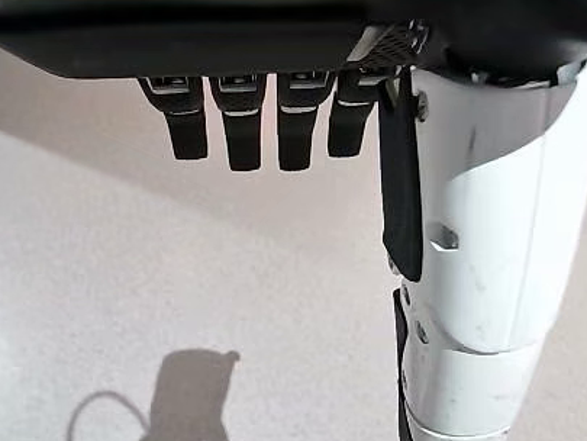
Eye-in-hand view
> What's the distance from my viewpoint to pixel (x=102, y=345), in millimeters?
658 millimeters
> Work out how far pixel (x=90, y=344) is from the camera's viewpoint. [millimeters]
655 millimeters
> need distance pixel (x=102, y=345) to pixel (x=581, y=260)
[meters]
0.904 meters
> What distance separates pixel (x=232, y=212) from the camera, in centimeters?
83.7 centimeters
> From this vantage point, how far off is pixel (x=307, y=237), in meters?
0.847 meters
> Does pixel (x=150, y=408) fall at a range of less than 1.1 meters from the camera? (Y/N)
Y
